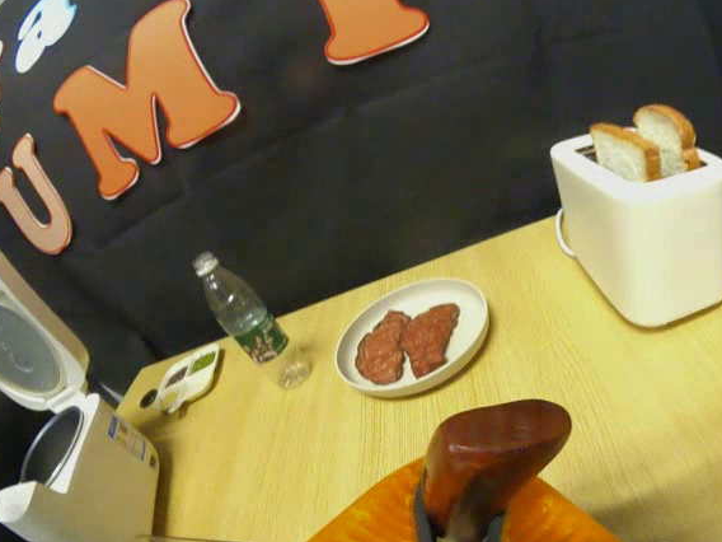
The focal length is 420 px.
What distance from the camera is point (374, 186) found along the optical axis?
0.637 metres

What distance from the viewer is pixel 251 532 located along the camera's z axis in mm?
331

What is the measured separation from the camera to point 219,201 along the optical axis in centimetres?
68.2

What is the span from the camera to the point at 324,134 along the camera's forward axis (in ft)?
1.973

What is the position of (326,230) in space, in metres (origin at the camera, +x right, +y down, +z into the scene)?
(-0.060, -0.076, 0.688)

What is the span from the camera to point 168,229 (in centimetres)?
72.1

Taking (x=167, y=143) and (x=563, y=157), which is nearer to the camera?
(x=563, y=157)

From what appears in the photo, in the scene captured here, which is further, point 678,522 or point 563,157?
point 563,157

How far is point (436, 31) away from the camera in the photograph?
1.623 ft

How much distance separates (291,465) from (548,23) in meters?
0.745

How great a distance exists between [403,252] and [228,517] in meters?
0.530

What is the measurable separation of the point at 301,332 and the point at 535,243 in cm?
40.1

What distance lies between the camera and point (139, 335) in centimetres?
85.1

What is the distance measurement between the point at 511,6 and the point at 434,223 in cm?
41.8

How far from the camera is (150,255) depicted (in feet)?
2.476

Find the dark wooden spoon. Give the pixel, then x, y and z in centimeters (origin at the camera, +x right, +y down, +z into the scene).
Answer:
[486, 454], at (2.5, 4.4, 7.5)

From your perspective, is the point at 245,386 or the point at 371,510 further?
the point at 245,386

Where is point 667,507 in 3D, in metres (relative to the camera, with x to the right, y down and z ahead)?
(0.188, 0.180, 0.167)
